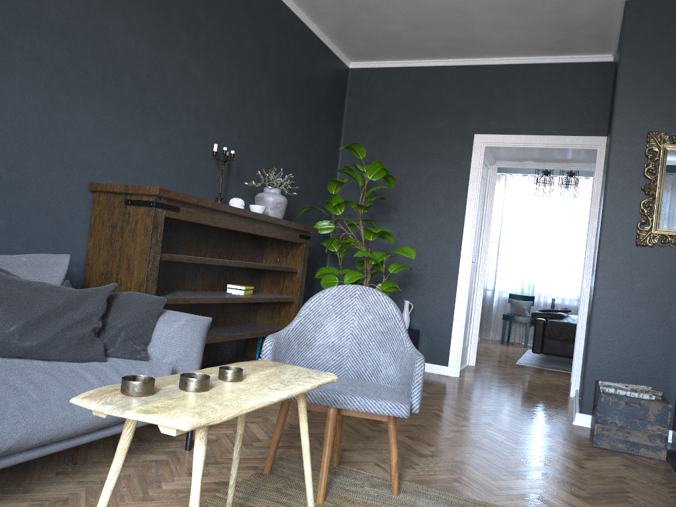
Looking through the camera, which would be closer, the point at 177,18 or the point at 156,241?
the point at 156,241

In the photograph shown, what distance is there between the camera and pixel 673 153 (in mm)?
3870

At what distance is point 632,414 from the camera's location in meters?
3.38

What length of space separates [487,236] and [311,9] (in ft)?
9.75

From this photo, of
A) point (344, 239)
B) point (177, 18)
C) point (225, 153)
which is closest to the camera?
point (177, 18)

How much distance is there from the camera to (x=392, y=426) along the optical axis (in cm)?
233

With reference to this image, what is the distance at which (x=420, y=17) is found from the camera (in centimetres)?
480

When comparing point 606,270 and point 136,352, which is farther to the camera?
point 606,270

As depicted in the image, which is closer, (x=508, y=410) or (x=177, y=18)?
(x=177, y=18)

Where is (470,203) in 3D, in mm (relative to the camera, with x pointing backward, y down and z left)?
(-5472, -553, -1237)

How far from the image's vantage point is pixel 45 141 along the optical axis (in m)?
2.78

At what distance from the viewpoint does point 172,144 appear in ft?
11.9

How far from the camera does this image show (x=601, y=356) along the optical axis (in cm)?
399

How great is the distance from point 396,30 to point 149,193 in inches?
124

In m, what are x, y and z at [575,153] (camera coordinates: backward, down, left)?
(-5.60, -1.05, -2.27)

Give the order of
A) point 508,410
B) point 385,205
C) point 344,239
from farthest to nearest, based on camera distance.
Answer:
point 385,205 → point 344,239 → point 508,410

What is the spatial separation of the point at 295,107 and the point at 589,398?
10.7 ft

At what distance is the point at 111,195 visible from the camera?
301 centimetres

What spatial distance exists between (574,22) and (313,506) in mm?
4305

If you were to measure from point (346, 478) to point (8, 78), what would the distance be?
7.45 feet

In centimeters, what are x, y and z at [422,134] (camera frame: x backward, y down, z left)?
(-572, -126, -83)

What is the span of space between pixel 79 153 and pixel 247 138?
1.61 meters

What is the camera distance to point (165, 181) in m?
3.60
